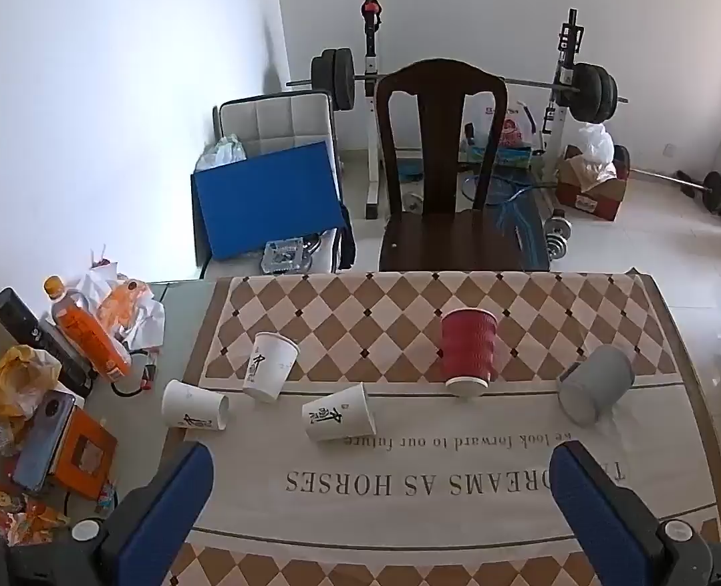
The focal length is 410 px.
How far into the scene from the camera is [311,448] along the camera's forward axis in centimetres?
54.9

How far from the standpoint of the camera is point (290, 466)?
1.744 feet

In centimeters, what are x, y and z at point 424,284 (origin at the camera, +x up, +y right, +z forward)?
(1.5, 11.7, 74.7)

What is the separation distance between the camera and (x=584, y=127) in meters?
1.83

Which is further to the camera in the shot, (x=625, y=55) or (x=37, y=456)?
(x=625, y=55)

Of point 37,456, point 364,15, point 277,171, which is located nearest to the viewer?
point 37,456

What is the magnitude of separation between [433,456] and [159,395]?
45.8 centimetres

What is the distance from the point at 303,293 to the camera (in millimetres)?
755

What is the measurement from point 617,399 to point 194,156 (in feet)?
4.19

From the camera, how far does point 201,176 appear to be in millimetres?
1186

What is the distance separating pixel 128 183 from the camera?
84.0 cm

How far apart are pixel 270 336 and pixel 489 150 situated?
104.5 centimetres

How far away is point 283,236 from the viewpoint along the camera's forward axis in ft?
4.25

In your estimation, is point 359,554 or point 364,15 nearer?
point 359,554

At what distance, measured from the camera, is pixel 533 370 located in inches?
23.77

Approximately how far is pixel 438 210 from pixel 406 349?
2.922 ft

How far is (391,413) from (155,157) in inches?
34.74

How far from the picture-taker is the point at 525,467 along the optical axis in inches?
19.58

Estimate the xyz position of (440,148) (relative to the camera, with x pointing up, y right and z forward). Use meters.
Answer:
(0.483, 0.258, 1.284)

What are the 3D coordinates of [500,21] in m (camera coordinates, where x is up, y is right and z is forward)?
(1.505, 0.738, 1.790)

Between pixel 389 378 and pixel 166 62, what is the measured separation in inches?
40.24

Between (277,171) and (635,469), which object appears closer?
(635,469)

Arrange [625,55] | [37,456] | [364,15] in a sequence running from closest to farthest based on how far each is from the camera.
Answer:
[37,456], [364,15], [625,55]
